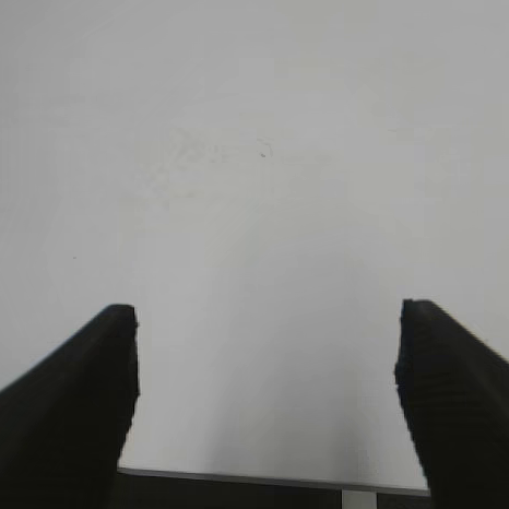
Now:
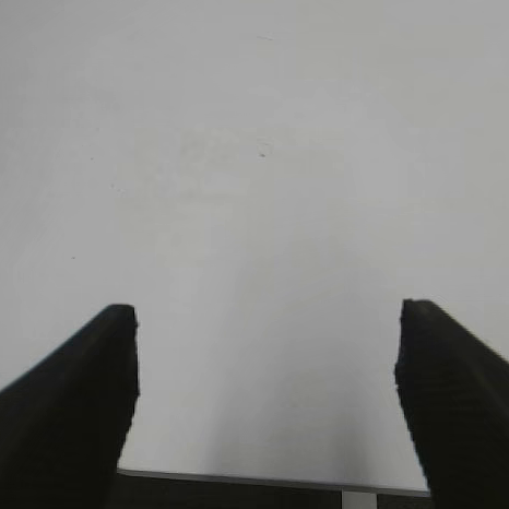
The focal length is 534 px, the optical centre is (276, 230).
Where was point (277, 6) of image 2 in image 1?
[278, 5]
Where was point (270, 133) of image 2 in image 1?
[271, 133]
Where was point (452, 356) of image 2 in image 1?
on the gripper
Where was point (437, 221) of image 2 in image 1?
[437, 221]
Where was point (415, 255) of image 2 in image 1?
[415, 255]
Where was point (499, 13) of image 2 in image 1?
[500, 14]
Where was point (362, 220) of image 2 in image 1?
[362, 220]
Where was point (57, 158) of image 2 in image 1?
[58, 158]
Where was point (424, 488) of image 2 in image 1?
[424, 488]
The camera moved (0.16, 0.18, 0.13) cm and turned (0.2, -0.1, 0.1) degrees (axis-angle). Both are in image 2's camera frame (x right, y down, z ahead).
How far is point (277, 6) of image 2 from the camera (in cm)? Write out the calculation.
Match in image 1: (278, 5)
Lens distortion: small
Corrected for the turn = (278, 5) rotated by (-0.2, 0.1, -0.1) degrees = (279, 7)
Parallax in x = 279 - 277 = 2 px, too small to triangulate
Depth ~ 61.5 cm
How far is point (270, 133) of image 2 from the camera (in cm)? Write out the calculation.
Match in image 1: (271, 133)
Lens distortion: small
Corrected for the turn = (271, 133) rotated by (-0.2, 0.1, -0.1) degrees = (272, 135)
Parallax in x = 272 - 270 = 2 px, too small to triangulate
Depth ~ 49.0 cm
